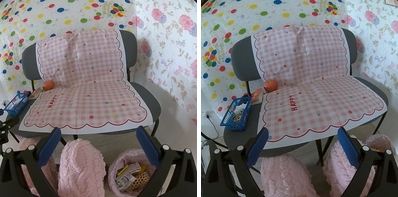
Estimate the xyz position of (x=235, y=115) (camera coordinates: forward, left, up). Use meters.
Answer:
(0.328, 0.274, -0.067)

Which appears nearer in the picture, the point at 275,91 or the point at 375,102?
the point at 375,102

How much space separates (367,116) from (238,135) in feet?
1.66

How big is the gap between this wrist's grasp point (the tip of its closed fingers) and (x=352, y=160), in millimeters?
83

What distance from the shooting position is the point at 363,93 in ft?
1.30

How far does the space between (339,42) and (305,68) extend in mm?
284

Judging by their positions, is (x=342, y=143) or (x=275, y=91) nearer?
(x=342, y=143)

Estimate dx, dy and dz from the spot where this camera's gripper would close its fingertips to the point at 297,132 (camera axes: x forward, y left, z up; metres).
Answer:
(0.144, 0.010, -0.064)

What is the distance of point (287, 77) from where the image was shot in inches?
20.76

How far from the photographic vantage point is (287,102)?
402mm

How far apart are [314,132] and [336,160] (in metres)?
0.13

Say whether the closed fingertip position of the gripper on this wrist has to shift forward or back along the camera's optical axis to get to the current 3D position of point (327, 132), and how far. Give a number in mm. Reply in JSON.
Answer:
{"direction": "forward", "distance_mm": 145}

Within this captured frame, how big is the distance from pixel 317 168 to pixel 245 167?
2.267 feet

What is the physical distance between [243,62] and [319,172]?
0.87 metres

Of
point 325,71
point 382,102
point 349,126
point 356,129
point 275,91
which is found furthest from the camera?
point 356,129

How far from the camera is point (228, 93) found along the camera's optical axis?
1.933ft

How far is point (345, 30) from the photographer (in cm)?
45.5

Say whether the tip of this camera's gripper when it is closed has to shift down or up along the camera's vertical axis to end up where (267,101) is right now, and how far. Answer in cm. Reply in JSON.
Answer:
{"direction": "up", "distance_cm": 2.9}

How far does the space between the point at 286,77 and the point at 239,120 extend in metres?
0.34

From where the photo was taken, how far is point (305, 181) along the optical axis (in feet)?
0.69

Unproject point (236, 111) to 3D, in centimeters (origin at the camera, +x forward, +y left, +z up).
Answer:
(34.0, 27.6, -5.4)

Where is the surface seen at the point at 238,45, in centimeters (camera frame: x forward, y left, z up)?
(39.3, 35.1, 31.1)

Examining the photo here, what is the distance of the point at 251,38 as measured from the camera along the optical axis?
39.8cm

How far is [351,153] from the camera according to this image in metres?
0.06

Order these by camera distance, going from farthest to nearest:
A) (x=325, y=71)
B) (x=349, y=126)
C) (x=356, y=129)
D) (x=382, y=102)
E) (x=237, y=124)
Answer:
(x=356, y=129) → (x=325, y=71) → (x=382, y=102) → (x=349, y=126) → (x=237, y=124)

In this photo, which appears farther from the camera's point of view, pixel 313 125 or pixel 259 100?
pixel 259 100

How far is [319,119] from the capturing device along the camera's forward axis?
30.1 centimetres
